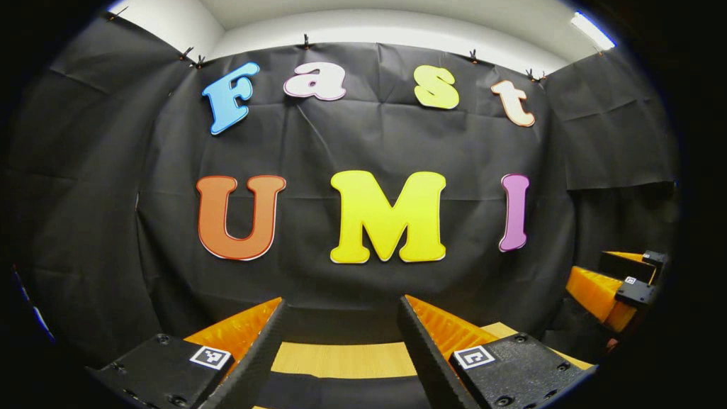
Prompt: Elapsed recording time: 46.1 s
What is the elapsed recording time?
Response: The elapsed recording time is 46.1 s.

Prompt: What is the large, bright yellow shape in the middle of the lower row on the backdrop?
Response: The letter M

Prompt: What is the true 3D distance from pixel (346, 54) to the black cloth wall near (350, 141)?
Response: ~43.3 cm

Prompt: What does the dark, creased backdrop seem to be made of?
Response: It seems to be made of black fabric.

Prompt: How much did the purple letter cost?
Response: The photo doesn't show what the purple letter cost, so I can't tell.

